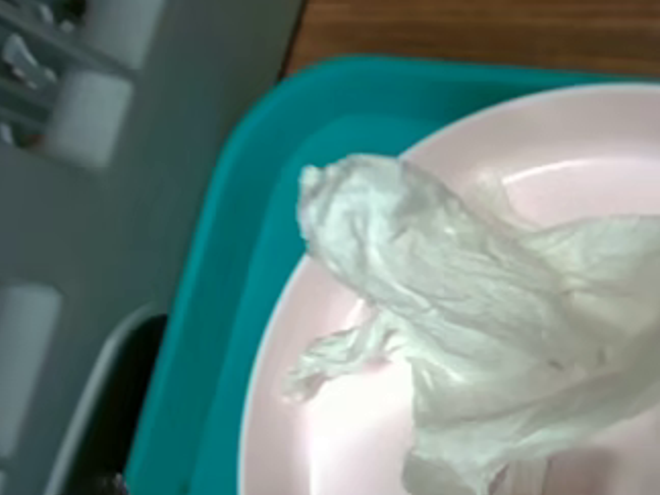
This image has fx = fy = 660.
- Tell me the depth offset from pixel 496,400 to pixel 5,308. [millimeters]
- 44 mm
- Tell me the depth offset from pixel 559,438 to pixel 377,424. [millimeters]
- 42 mm
- Estimate how far pixel 524,3 lies from pixel 163,111 in the physical scene. [millimeters]
- 122 mm
- Give me the range from the camera to pixel 477,19. [millimeters]
- 219 mm
- How far back from the lens is pixel 163,111, in millimeters?
- 226 mm
- How far apart are pixel 496,400 and pixel 559,438 in real space, point to point, in millimeters?
- 18 mm
- distance pixel 377,424 and pixel 477,19
[millimeters]
- 136 mm
